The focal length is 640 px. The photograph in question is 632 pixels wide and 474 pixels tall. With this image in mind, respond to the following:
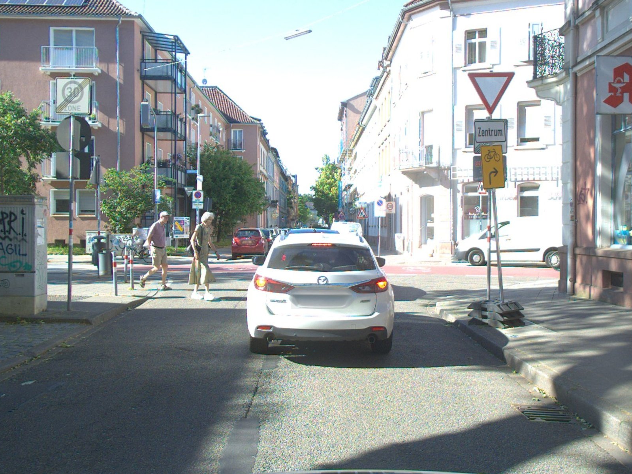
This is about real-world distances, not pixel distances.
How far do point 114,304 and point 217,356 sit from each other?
4938 millimetres

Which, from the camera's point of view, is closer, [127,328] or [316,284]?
[316,284]

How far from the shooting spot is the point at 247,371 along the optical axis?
7.10 m

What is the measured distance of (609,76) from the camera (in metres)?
9.33

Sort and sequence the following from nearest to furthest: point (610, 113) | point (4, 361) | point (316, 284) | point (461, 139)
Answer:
point (316, 284)
point (4, 361)
point (610, 113)
point (461, 139)

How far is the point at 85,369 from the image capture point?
726 cm

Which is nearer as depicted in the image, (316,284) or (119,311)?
(316,284)

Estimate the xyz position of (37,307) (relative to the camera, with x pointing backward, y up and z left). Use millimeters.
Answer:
(-10659, -1096, 4580)

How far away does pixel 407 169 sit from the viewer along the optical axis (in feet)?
104

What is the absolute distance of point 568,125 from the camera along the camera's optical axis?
12728 mm

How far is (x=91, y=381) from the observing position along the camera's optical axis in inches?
263

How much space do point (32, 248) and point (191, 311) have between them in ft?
9.46

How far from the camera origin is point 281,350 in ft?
26.3

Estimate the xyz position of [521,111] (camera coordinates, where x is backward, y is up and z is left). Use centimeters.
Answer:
(-2985, 566, -972)

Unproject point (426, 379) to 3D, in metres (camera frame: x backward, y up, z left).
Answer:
(-6.61, -1.41, -1.15)

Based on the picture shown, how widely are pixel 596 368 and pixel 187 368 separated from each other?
434cm

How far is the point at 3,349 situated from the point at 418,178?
26.3 meters

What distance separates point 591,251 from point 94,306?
9185mm

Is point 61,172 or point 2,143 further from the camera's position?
point 61,172

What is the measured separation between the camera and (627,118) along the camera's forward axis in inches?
436

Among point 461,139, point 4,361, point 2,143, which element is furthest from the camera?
point 461,139

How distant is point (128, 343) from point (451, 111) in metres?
24.9

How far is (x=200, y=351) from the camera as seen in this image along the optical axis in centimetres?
825
